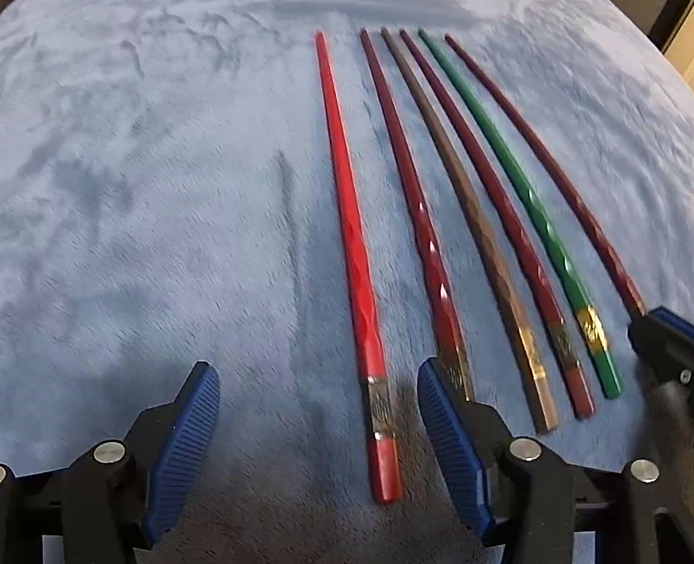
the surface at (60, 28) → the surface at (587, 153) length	347 millimeters
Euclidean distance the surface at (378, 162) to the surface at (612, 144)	162 millimeters
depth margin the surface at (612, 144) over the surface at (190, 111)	42 millimeters
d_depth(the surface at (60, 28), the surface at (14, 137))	47 millimeters
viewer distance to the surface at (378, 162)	181 millimeters
